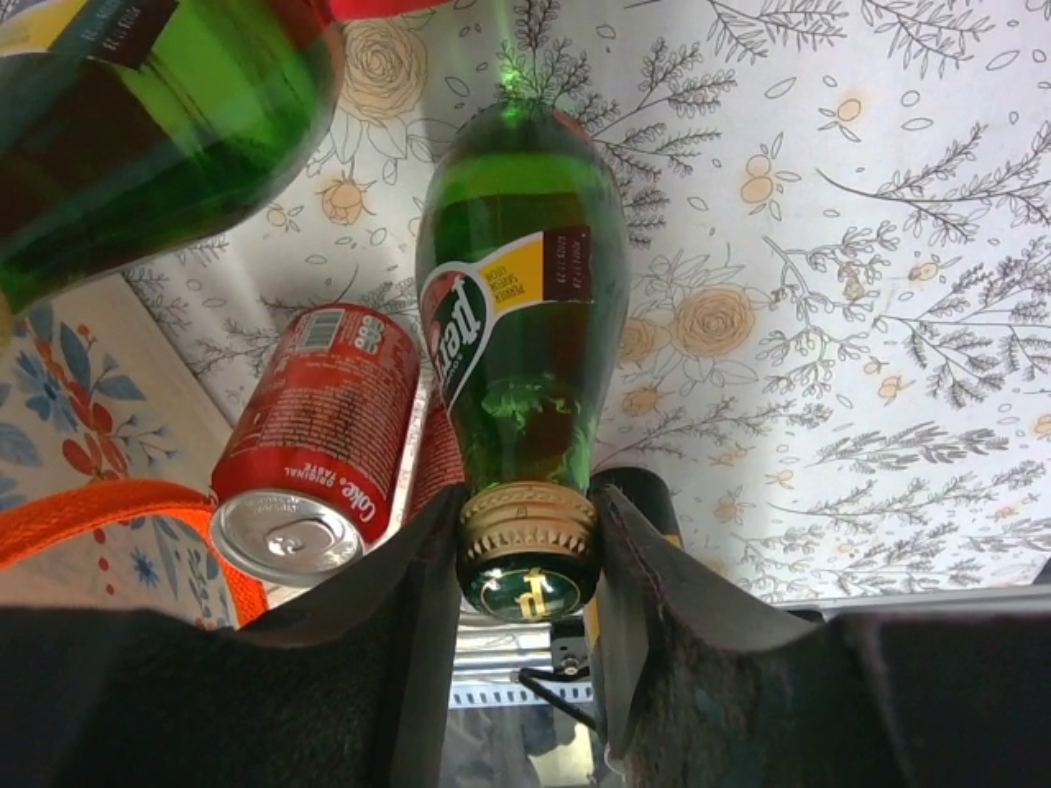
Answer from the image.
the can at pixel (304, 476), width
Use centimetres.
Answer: 6.3
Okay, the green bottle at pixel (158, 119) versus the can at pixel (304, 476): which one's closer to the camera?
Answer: green bottle
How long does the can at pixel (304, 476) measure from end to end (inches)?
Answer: 4.7
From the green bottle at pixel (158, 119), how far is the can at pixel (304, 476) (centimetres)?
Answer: 11.9
